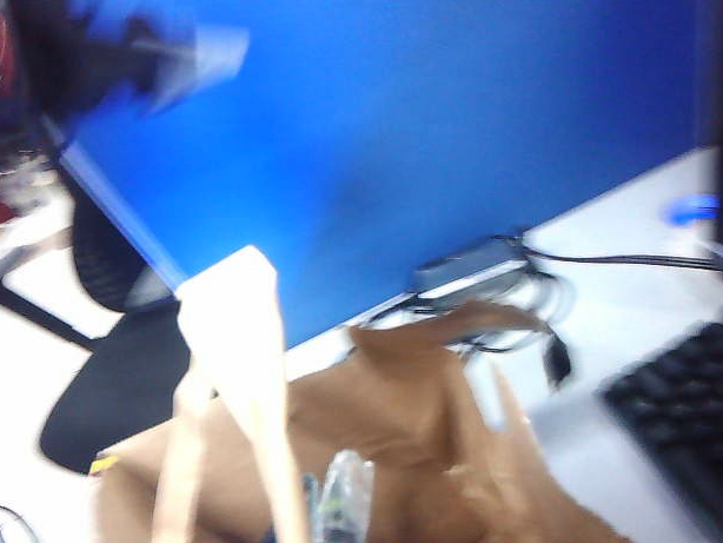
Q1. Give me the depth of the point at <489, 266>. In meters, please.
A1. 0.575

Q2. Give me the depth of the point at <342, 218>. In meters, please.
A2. 0.555

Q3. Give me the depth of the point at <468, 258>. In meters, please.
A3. 0.596

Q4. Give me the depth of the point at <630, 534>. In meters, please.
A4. 0.374

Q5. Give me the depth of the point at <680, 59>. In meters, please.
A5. 0.553

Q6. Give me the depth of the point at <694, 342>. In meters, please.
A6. 0.416

